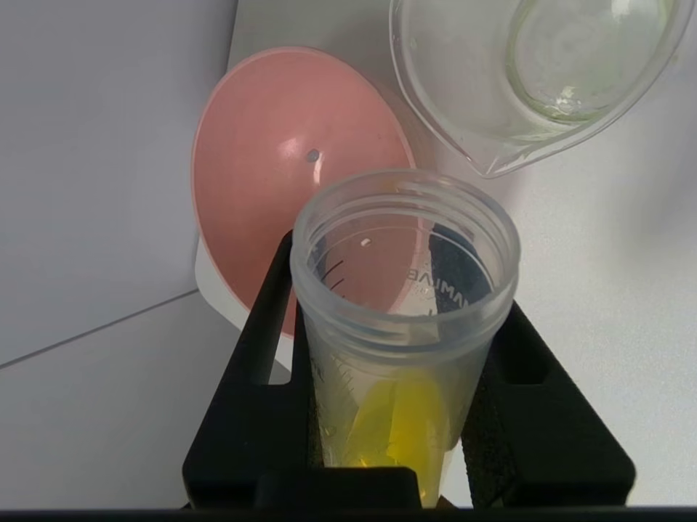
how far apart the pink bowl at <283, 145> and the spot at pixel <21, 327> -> About 212mm
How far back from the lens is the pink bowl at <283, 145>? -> About 286mm
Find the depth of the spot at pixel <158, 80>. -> About 295mm
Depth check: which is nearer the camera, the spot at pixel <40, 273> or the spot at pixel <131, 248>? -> The spot at pixel <40, 273>
